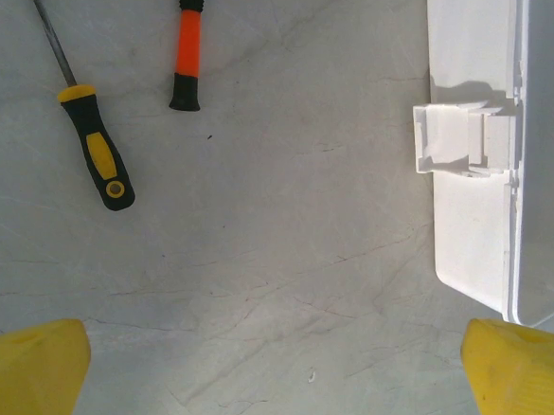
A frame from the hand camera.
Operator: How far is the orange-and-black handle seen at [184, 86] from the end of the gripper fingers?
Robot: Something like 0.143 m.
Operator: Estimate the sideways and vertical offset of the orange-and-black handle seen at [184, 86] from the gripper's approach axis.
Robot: The in-plane displacement from the gripper axis to the orange-and-black handle seen at [184, 86] amounts to 0.046 m left and 0.041 m up.
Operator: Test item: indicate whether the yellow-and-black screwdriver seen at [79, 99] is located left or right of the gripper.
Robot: Left, I think.
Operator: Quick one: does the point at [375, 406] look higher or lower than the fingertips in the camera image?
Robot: The point at [375, 406] is lower in the camera image.
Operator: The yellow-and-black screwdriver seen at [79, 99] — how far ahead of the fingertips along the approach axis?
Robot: About 0.106 m.
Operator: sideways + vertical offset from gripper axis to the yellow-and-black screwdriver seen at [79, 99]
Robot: It's 0.090 m left and 0.039 m up in the gripper's frame.
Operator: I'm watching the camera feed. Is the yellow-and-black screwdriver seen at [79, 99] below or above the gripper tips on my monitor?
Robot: In the picture, the yellow-and-black screwdriver seen at [79, 99] is above the gripper tips.
